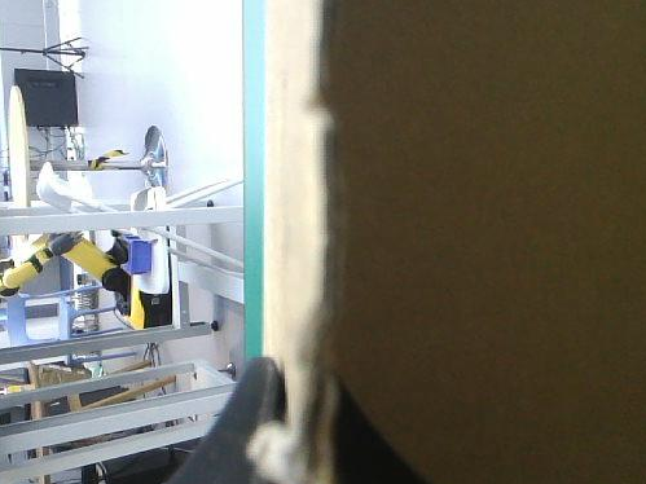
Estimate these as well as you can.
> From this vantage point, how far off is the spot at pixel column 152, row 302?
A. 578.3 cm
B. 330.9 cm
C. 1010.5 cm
B
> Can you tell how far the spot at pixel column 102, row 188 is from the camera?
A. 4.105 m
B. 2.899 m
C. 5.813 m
A
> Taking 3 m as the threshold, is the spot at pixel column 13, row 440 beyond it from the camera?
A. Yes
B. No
B
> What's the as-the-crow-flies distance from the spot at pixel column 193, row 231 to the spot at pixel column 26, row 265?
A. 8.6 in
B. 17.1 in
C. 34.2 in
C
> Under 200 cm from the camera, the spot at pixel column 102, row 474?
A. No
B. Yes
A
